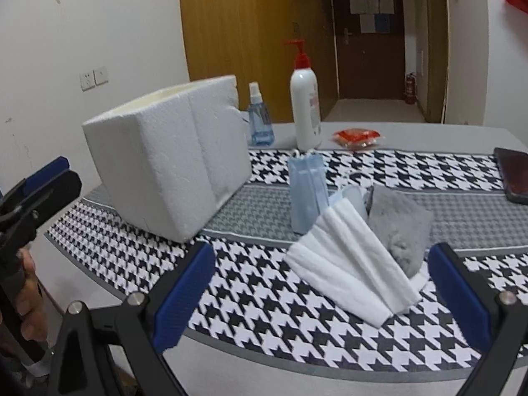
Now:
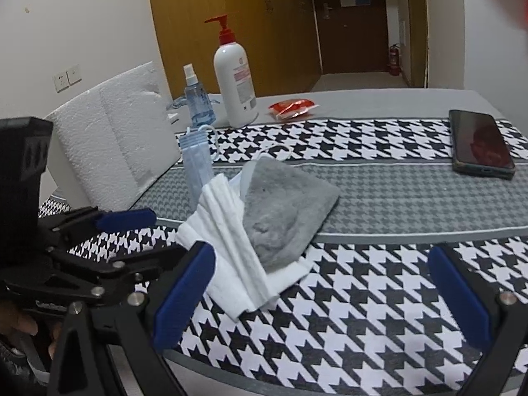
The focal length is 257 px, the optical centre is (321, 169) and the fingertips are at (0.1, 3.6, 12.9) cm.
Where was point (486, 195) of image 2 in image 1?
out of view
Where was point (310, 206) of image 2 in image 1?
[418, 227]
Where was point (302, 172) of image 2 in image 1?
[407, 199]
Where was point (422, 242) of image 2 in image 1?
[499, 253]
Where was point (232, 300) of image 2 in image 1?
[375, 310]
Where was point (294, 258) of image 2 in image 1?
[417, 270]
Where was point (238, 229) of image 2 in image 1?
[377, 247]
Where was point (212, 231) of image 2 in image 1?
[334, 250]
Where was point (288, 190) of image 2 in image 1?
[401, 214]
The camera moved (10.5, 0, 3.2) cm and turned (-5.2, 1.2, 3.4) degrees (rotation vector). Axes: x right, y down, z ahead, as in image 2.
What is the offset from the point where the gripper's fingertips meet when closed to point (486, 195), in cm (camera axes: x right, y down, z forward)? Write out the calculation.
In image 1: out of view, so can't triangulate
Depth ≈ 21.6 cm
Right of the camera ≈ 16.5 cm
Down from the camera ≈ 2.6 cm
Offset = (right, down, depth) − fingertips = (16.5, 2.6, 21.6) − (0.1, 3.6, 12.9) = (16.4, -1.0, 8.7) cm
Would the fingertips close on that exact spot? no
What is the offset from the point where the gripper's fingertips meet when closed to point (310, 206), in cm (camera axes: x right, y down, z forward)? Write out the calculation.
In image 1: (418, 227)
Lens distortion: too large to triangulate
Depth ≈ 21.5 cm
Right of the camera = (x − centre x) × depth / focal length = (310 − 321) × 21.5 / 257 = -0.9 cm
Down from the camera = (y − centre y) × depth / focal length = (206 − 169) × 21.5 / 257 = 3.1 cm
Offset = (right, down, depth) − fingertips = (-0.9, 3.1, 21.5) − (0.1, 3.6, 12.9) = (-1.0, -0.5, 8.6) cm
Would the fingertips close on that exact spot? no
